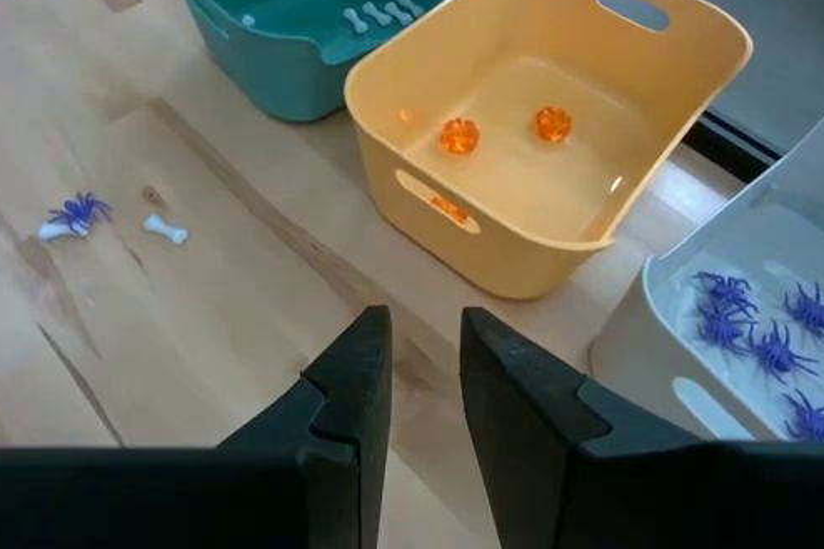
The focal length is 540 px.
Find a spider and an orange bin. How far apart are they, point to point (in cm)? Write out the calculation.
Spider: at (813, 314), depth ≈ 28.5 cm
Orange bin: at (567, 34), depth ≈ 35.7 cm
Offset in the image plane ≈ 20.6 cm
Depth offset = 35.7 − 28.5 = 7.2 cm
Straight-line distance = √(offset in the image plane² + depth offset²) = √(20.6² + 7.2²) = 21.8 cm
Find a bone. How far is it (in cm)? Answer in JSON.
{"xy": [157, 226], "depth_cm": 29.9}
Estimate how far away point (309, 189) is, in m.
0.319
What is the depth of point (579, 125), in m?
0.350
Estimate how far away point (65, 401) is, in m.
0.248
